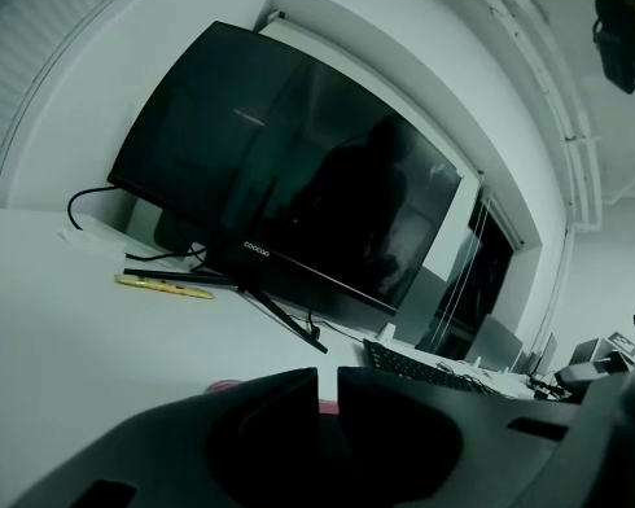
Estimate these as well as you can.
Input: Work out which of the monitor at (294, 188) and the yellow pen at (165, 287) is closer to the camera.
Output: The yellow pen.
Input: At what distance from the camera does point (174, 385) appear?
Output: About 117 mm.
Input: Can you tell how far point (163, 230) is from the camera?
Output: About 369 mm.
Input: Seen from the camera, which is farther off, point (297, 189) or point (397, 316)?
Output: Point (397, 316).
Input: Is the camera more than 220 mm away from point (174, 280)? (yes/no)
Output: Yes.
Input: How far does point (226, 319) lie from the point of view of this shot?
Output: About 265 mm.
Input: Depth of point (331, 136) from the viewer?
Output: About 314 mm.
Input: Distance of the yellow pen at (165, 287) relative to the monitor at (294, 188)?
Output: About 250 mm.
